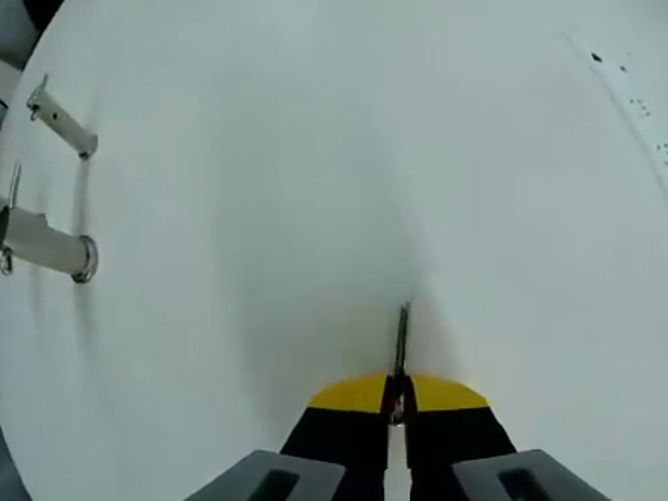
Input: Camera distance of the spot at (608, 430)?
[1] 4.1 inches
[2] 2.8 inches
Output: 1
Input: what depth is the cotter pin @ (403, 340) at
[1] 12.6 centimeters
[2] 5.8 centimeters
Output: 1
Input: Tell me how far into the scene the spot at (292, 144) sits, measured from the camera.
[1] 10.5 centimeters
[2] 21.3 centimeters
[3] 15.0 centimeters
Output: 3
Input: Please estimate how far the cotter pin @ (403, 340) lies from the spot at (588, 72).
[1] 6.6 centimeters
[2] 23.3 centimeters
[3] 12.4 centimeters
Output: 2
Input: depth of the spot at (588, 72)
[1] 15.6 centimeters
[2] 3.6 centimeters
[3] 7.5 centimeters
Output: 1
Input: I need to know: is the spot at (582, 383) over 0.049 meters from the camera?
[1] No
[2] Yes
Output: 2
